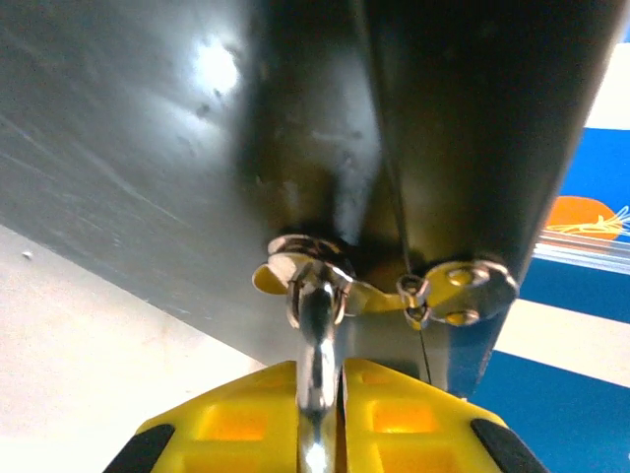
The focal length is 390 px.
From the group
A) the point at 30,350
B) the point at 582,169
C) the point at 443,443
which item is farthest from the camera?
the point at 582,169

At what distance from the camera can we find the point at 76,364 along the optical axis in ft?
0.406

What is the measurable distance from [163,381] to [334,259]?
0.126m

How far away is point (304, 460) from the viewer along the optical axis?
64 mm

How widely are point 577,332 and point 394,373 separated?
751 millimetres

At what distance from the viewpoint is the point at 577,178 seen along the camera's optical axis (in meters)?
0.632

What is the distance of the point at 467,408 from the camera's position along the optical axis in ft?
0.220

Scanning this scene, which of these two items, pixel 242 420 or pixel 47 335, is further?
pixel 47 335

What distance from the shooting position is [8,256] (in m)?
0.100

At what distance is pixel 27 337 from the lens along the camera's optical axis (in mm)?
108

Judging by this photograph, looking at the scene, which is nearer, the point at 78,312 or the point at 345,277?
the point at 345,277

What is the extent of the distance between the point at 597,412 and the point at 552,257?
0.916ft

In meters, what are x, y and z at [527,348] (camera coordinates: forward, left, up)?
(0.676, -0.373, -0.198)

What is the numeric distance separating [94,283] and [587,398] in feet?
2.446

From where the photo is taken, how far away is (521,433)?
0.607m

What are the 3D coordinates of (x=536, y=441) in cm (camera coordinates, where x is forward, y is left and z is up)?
(59.7, -34.5, -32.1)

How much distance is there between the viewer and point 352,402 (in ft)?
0.232
